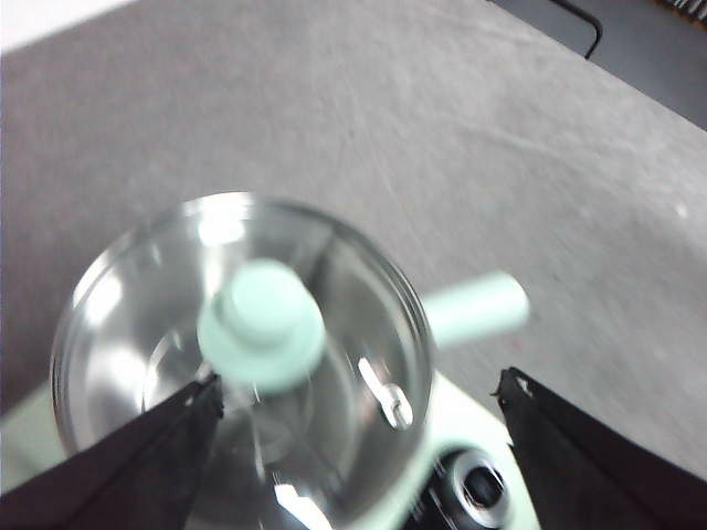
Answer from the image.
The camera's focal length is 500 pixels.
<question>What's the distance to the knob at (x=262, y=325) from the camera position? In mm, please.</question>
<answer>About 182mm from the camera.</answer>
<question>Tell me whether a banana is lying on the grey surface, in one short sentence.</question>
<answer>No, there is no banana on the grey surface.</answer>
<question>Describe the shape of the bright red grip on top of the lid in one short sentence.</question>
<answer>The grip on top of the lid is rounded, but it is pale mint green, not bright red.</answer>
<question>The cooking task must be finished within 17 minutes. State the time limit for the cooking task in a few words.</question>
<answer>17 minutes</answer>
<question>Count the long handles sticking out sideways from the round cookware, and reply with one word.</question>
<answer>One</answer>
